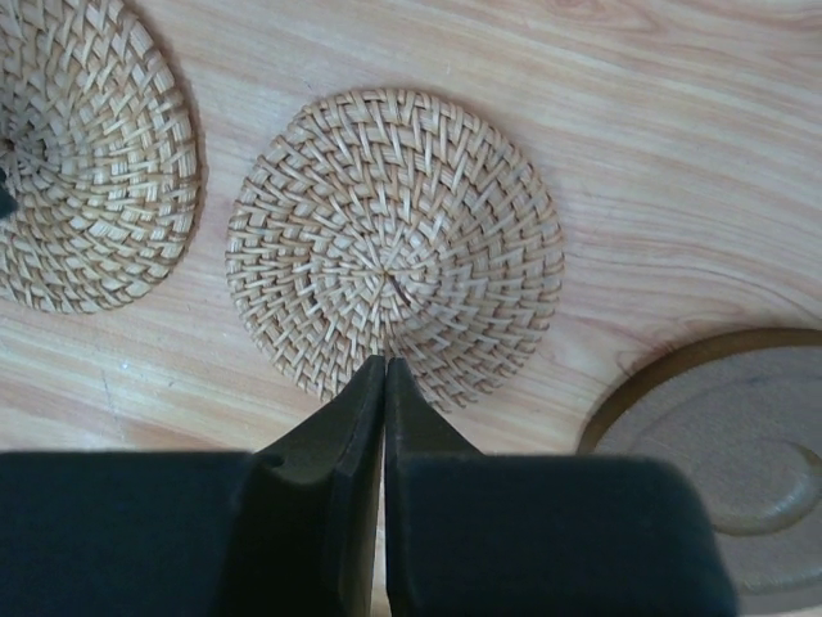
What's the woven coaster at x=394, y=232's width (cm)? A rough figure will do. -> around 10 cm
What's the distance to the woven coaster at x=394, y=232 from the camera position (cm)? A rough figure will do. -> around 14 cm
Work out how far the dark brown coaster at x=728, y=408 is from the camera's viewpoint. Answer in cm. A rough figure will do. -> around 15 cm
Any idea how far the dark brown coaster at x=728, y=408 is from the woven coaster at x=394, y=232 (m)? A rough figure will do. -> around 0.11 m
